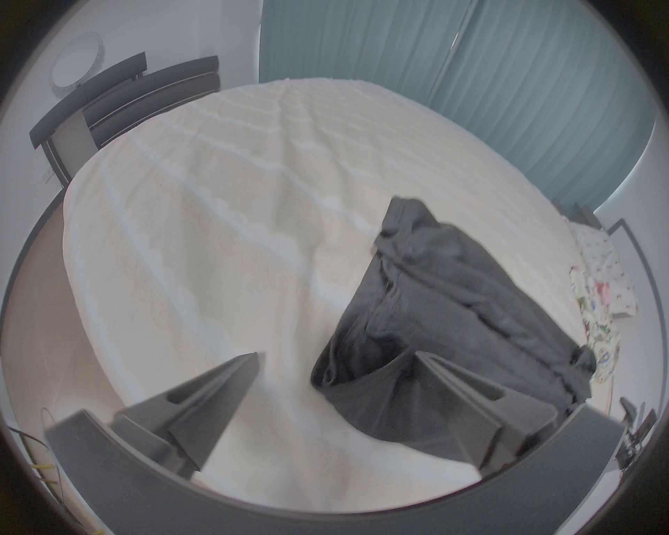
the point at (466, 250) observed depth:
6.7in
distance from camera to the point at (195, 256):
4.7in
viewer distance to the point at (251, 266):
5.0in
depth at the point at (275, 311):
4.5in
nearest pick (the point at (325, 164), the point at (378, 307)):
the point at (378, 307)
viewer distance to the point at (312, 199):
6.8in
